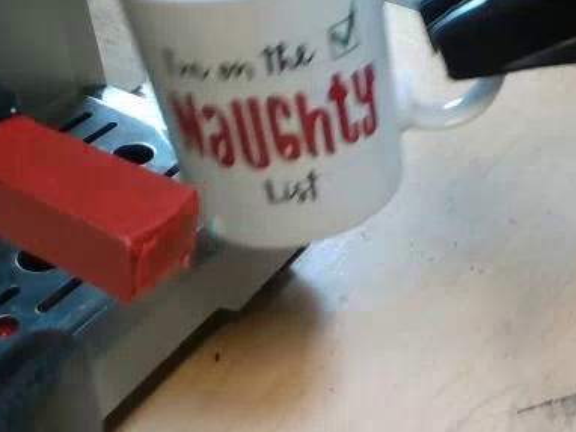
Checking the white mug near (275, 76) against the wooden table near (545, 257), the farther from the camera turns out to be the wooden table.
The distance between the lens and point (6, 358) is 11.0 cm.
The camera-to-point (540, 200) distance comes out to 50.6 cm.
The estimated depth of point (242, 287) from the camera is 40.7 cm.
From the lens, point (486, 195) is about 50.9 cm away.
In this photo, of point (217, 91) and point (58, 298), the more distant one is point (58, 298).
